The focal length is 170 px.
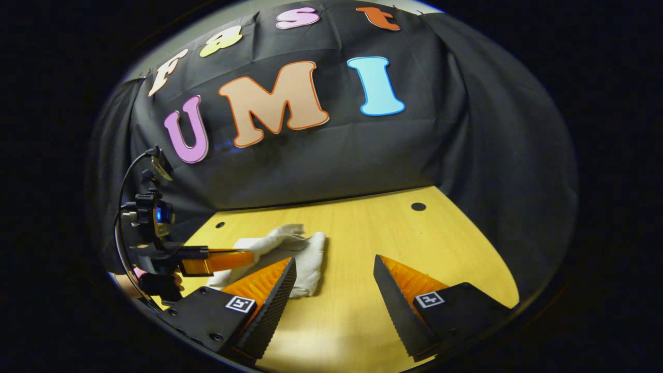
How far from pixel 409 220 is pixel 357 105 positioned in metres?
0.482

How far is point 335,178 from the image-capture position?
651 millimetres

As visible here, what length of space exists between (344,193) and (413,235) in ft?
1.148

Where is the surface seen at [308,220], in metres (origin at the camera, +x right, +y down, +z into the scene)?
(-0.086, 0.127, 0.601)

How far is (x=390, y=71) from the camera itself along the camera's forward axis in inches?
17.47

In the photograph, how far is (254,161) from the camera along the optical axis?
0.608 metres

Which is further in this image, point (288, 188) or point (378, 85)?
point (288, 188)

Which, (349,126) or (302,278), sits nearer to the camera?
(302,278)

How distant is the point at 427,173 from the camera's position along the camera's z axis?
631 mm

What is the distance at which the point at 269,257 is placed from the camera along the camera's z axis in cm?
39.8

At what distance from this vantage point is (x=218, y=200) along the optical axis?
0.697 meters

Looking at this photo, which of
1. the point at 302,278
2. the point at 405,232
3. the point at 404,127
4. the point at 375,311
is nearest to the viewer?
the point at 375,311

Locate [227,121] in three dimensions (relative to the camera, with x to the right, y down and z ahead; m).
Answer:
(-0.416, -0.311, 0.506)

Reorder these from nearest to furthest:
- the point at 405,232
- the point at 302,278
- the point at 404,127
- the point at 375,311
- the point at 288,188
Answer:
1. the point at 375,311
2. the point at 302,278
3. the point at 405,232
4. the point at 404,127
5. the point at 288,188

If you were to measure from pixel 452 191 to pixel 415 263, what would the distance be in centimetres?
55.4

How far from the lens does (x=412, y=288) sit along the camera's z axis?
83mm

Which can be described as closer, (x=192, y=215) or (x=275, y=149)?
(x=275, y=149)

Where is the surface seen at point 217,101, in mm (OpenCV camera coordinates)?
(-462, -409, 450)

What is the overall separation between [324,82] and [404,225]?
62.0cm

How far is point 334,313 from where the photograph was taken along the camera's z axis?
0.806 ft

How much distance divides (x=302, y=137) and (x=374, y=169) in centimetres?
30.8

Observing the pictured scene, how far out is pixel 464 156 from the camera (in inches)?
22.31

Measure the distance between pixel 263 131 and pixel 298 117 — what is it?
0.143 metres
